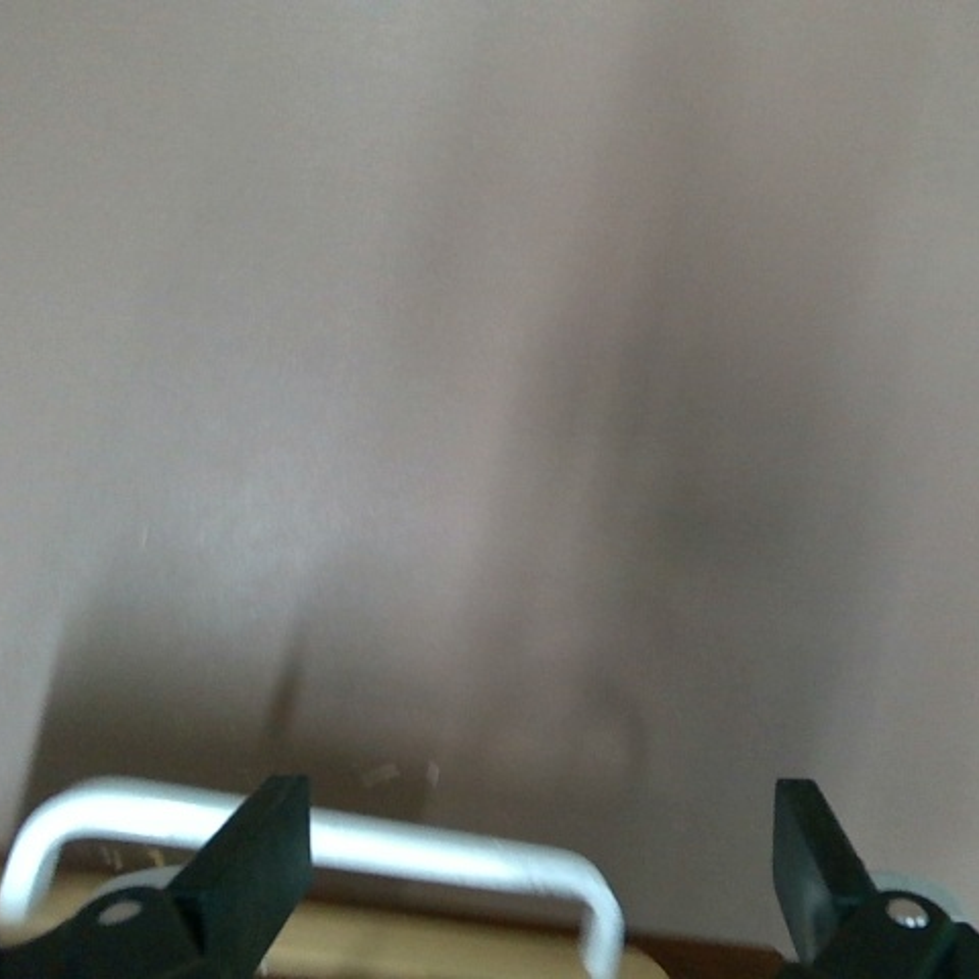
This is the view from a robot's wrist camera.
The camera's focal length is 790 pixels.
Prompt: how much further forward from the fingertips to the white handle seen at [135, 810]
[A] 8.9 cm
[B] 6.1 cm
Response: [B]

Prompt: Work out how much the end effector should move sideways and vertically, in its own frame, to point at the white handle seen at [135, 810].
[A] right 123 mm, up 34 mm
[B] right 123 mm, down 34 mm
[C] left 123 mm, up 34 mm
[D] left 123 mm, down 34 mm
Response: [D]

